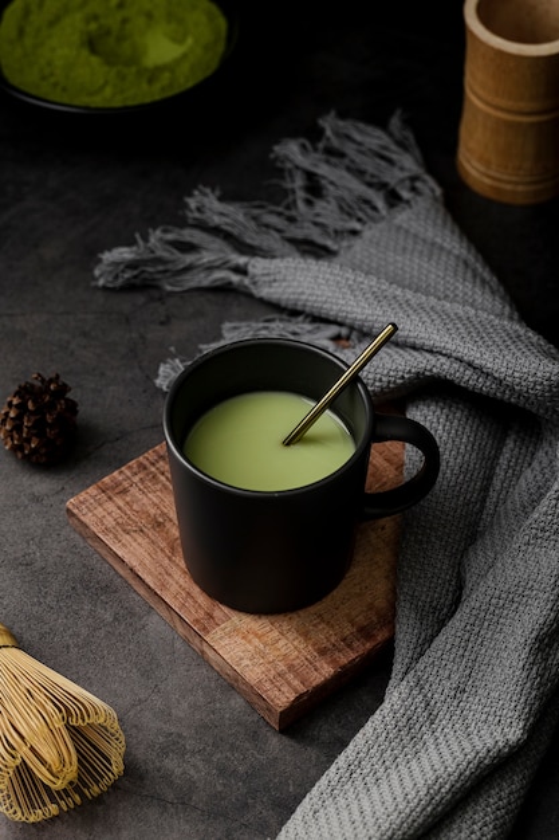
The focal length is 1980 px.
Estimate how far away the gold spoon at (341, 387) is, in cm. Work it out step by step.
Opposite edges: (396, 324), (285, 447)
Physical span parallel to the image plane ~ 7.4 cm
Span in the image = sqrt((396 - 285)**2 + (447 - 324)**2) = 166 px
Distance from the camera = focal length * physical span / span in the image = 1980 * 7.4 / 166 = 88.3 cm
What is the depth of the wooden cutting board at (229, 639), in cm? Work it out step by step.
Opposite edges: (68, 519), (398, 519)
Physical span parallel to the image plane ~ 15.4 cm
Span in the image = 398 - 68 = 330 px
Distance from the camera = focal length * physical span / span in the image = 1980 * 15.4 / 330 = 92.4 cm
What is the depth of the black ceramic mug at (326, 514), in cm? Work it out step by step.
Opposite edges: (170, 471), (439, 471)
Physical span parallel to the image plane ~ 12.2 cm
Span in the image = 439 - 170 = 269 px
Distance from the camera = focal length * physical span / span in the image = 1980 * 12.2 / 269 = 89.8 cm
